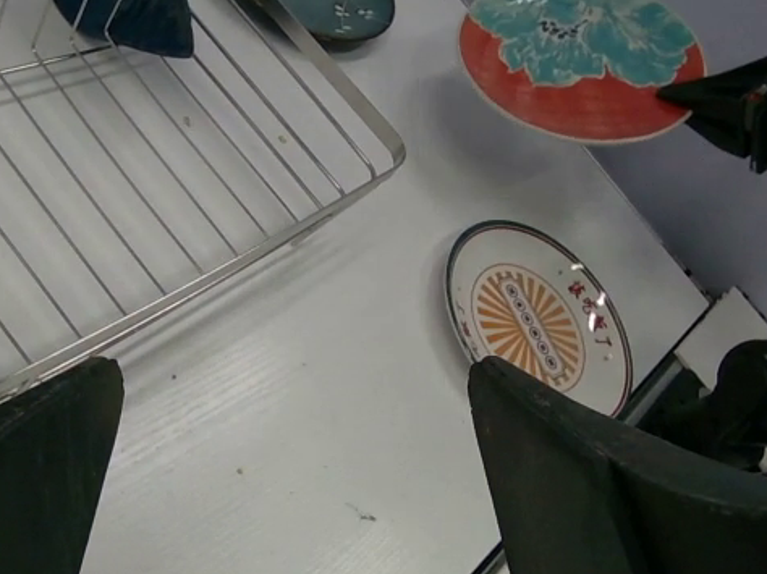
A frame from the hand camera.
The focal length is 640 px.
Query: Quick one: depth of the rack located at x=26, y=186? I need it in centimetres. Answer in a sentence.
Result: Seen from the camera, the rack located at x=26, y=186 lies at a depth of 39.8 cm.
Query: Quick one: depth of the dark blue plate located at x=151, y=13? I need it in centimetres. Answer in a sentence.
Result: Seen from the camera, the dark blue plate located at x=151, y=13 lies at a depth of 42.0 cm.
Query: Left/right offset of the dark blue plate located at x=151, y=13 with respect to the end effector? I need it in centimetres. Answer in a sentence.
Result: Seen from the wrist camera, the dark blue plate located at x=151, y=13 is offset from the fingertips by 10.6 cm to the left.
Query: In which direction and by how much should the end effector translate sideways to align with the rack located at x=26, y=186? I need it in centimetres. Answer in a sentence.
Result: The off-center distance of the rack located at x=26, y=186 from the gripper centerline is 17.9 cm to the left.
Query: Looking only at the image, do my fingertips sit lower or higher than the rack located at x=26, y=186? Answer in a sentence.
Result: In the image, the fingertips appear lower than the rack located at x=26, y=186.
